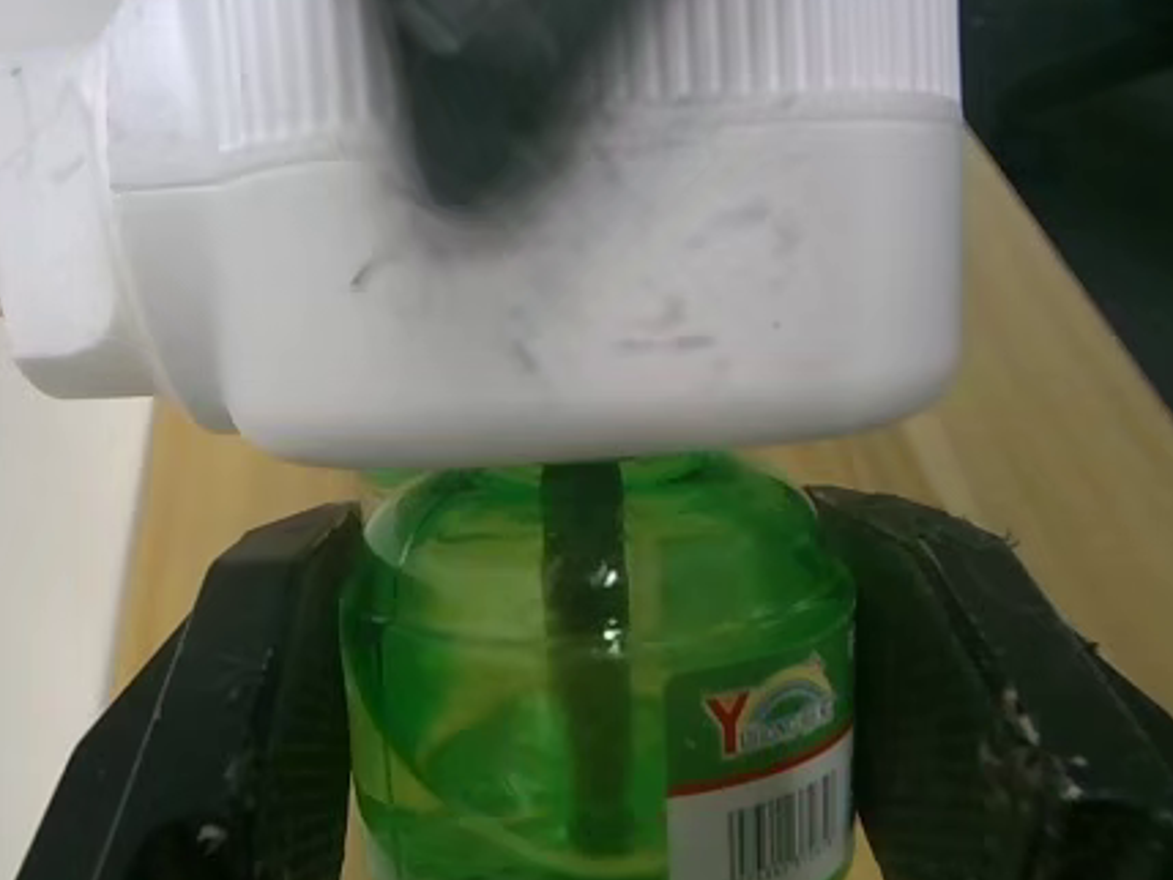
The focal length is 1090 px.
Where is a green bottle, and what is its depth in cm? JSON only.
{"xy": [597, 651], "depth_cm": 7.4}
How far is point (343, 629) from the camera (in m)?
0.087
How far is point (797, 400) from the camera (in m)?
0.062
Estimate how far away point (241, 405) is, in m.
0.067
